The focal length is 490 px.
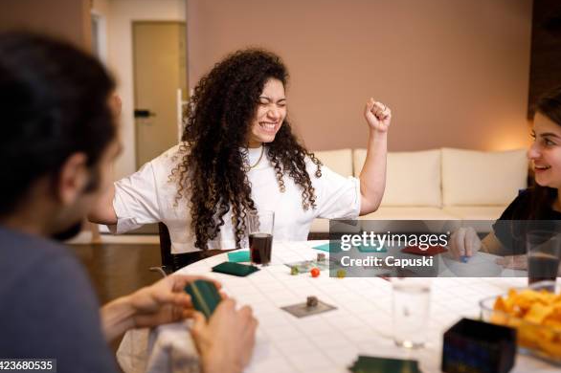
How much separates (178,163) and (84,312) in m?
1.31

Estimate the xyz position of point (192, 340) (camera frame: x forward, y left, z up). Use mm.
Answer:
(867, 154, -272)

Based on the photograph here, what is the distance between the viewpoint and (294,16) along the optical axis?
15.0 ft

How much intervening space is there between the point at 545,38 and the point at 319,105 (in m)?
2.09

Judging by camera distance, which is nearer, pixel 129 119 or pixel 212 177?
pixel 212 177

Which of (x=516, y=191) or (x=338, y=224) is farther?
(x=516, y=191)

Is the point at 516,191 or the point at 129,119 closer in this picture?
the point at 516,191

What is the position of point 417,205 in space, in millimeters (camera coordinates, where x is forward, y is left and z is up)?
(4221, -1174, -159)

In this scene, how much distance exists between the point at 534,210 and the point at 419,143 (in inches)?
115

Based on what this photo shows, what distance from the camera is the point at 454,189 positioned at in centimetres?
425

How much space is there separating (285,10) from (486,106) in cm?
212

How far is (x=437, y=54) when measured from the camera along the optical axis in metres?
4.64

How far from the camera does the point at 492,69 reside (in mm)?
4658

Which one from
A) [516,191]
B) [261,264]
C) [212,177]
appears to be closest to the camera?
[261,264]

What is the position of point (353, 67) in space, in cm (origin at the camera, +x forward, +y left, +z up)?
(466, -69, 113)

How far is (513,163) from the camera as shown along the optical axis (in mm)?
4241

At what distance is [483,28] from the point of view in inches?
181

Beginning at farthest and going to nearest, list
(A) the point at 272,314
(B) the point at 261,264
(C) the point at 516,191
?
(C) the point at 516,191
(B) the point at 261,264
(A) the point at 272,314

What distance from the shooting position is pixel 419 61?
4.65 metres

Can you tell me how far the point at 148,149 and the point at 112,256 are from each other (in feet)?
8.37

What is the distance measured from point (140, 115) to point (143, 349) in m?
5.86

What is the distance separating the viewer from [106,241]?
16.5ft

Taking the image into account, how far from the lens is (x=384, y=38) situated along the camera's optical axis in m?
4.62
